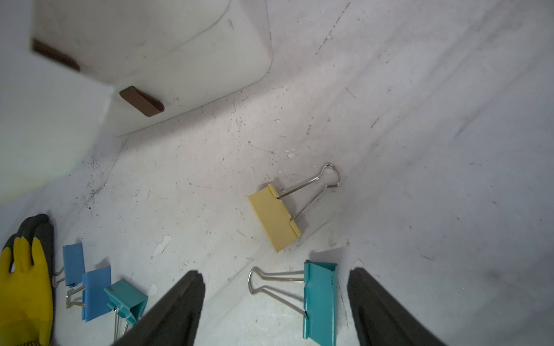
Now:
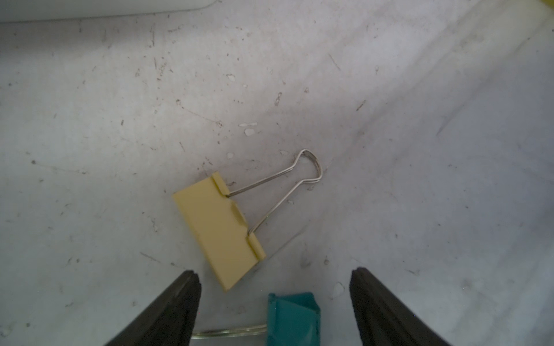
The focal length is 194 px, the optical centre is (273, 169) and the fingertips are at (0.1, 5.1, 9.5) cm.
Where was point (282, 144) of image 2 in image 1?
[313, 161]
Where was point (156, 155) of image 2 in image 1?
[240, 175]
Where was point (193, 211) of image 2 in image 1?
[259, 207]
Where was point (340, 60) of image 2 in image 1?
[355, 90]
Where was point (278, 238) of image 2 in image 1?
[313, 224]
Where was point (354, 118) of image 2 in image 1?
[369, 134]
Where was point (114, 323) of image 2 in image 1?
[227, 266]
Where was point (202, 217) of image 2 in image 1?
[264, 211]
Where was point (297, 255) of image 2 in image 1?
[326, 237]
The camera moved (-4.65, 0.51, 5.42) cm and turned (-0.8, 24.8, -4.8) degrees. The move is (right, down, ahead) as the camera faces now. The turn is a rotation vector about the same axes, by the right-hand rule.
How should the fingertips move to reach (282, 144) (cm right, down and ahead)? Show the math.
Match in image 1: (313, 161)
Lens distortion: small
Without the rotation = (313, 161) rotated by (0.8, -24.8, 4.8) degrees = (228, 158)
Shift in x = 228 - 282 = -54 px
Pixels from centre = 228 - 273 = -45 px
Depth = (focal length * move right - pixels from centre * move ahead) / shift = (194 * (-4.65) - (-45) * 5.42) / (-54) = (-902.1 - (-243.9)) / (-54) = -658.2 / (-54) = 12.2 cm
Right of the camera = (x - centre x) * depth / focal length = (282 - 273) * 12.2 / 194 = 0.6 cm
Down from the camera = (y - centre y) * depth / focal length = (144 - 169) * 12.2 / 194 = -1.6 cm
Offset = (right, down, depth) - fingertips = (0.6, -1.6, 12.2) - (0.1, 5.1, 9.5) = (0.5, -6.7, 2.7) cm
Between the fingers? no
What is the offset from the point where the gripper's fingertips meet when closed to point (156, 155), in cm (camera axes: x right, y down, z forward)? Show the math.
Match in image 1: (240, 175)
Lens distortion: small
Without the rotation = (240, 175) rotated by (0.8, -24.8, 4.8) degrees = (140, 166)
Shift in x = 140 - 156 = -16 px
Pixels from centre = 140 - 273 = -133 px
Depth = (focal length * move right - pixels from centre * move ahead) / shift = (194 * (-4.65) - (-133) * 5.42) / (-16) = (-902.1 - (-720.86)) / (-16) = -181.24 / (-16) = 11.3 cm
Right of the camera = (x - centre x) * depth / focal length = (156 - 273) * 11.3 / 194 = -6.8 cm
Down from the camera = (y - centre y) * depth / focal length = (155 - 169) * 11.3 / 194 = -0.8 cm
Offset = (right, down, depth) - fingertips = (-6.8, -0.8, 11.3) - (0.1, 5.1, 9.5) = (-6.9, -5.9, 1.8) cm
Between the fingers? no
